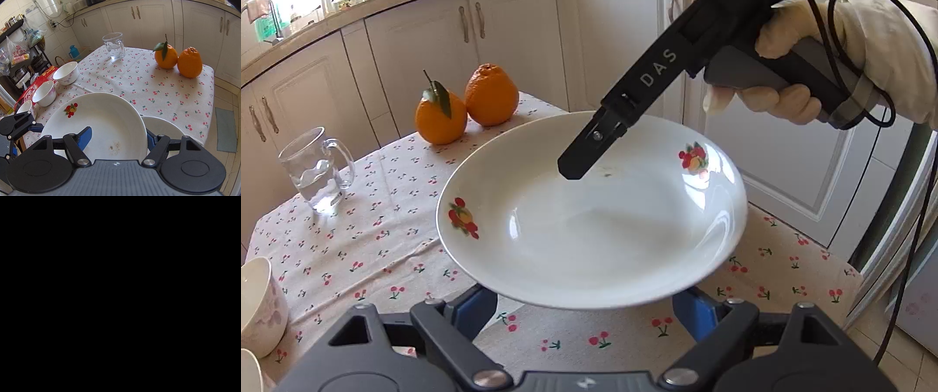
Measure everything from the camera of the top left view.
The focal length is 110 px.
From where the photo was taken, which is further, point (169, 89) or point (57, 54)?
point (57, 54)

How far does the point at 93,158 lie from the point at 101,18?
4.824 ft

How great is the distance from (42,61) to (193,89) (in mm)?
1674

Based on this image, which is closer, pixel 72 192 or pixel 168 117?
pixel 72 192

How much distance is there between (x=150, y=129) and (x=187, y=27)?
38.39 inches

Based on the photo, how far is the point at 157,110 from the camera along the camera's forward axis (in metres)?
0.250

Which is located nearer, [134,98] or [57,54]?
[134,98]

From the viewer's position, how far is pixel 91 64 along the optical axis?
46.0 cm

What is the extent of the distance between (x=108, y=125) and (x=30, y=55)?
175.1 cm

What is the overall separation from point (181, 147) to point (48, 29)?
194.1 cm

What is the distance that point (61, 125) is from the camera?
0.169 m

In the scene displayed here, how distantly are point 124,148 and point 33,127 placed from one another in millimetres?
168

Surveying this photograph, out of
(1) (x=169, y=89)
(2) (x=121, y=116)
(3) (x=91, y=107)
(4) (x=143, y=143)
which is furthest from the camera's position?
(1) (x=169, y=89)

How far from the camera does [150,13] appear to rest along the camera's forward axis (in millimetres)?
743

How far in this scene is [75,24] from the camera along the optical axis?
53.66 inches

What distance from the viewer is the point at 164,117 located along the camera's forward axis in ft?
0.766

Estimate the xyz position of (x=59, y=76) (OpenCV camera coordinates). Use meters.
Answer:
(-0.234, -0.110, 0.406)

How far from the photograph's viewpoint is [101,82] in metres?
0.364

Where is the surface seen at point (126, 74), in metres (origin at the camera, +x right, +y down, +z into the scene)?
(0.033, -0.094, 0.355)

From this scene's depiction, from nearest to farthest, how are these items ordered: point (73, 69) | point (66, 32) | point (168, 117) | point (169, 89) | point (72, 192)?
point (72, 192)
point (168, 117)
point (169, 89)
point (73, 69)
point (66, 32)

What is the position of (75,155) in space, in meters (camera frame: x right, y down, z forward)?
(-0.025, 0.032, 0.060)

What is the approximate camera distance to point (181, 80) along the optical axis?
0.937ft

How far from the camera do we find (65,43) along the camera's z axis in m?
1.534
